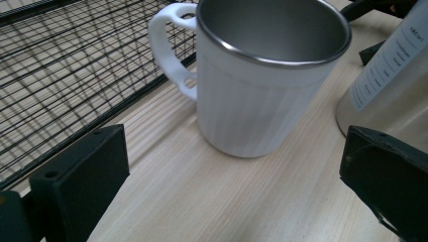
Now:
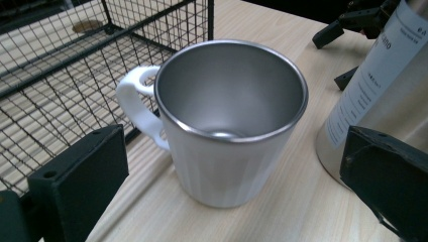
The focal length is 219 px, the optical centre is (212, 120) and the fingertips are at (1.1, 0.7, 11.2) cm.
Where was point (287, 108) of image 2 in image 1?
[324, 48]
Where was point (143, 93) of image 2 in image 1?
[181, 26]
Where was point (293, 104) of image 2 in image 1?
[332, 45]
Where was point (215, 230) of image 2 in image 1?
[233, 177]
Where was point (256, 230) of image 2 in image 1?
[274, 181]
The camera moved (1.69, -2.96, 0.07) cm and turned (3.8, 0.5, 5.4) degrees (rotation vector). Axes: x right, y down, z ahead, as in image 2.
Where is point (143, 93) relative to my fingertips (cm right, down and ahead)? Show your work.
Match in image 1: (181, 26)
Lens distortion: small
With the camera's turn undone = (181, 26) rotated by (-3.8, -0.5, -5.4) degrees = (172, 46)
Parallax in y = 46 - 93 = -47 px
Pixels from centre = 46 - 120 = -74 px
Depth = (focal length × move down - pixels from centre × move ahead) / parallax = (219 × (-2.96) - (-74) × 0.07) / (-47) = (-648.24 - (-5.18)) / (-47) = -643.06 / (-47) = 13.7 cm
Right of the camera = (x - centre x) × depth / focal length = (143 - 212) × 13.7 / 219 = -4.3 cm
Down from the camera = (y - centre y) × depth / focal length = (93 - 120) × 13.7 / 219 = -1.7 cm
Offset = (right, down, depth) - fingertips = (-4.3, -1.7, 13.7) - (1.1, 0.7, 11.2) = (-5.4, -2.4, 2.5) cm
If I closed now, would that point be between the fingertips? no
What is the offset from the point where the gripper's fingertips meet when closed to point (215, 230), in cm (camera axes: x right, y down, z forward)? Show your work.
Match in image 1: (233, 177)
Lens distortion: small
With the camera's turn undone = (233, 177) rotated by (-3.8, -0.5, -5.4) degrees = (238, 191)
Parallax in y = 191 - 230 = -39 px
Pixels from centre = 191 - 120 = 71 px
Depth = (focal length × move down - pixels from centre × move ahead) / parallax = (219 × (-2.96) - 71 × 0.07) / (-39) = (-648.24 - 4.97) / (-39) = -653.21 / (-39) = 16.7 cm
Right of the camera = (x - centre x) × depth / focal length = (215 - 212) × 16.7 / 219 = 0.2 cm
Down from the camera = (y - centre y) × depth / focal length = (230 - 120) × 16.7 / 219 = 8.4 cm
Offset = (right, down, depth) - fingertips = (0.2, 8.4, 16.7) - (1.1, 0.7, 11.2) = (-0.9, 7.7, 5.5) cm
If I closed now, would that point be between the fingertips? no
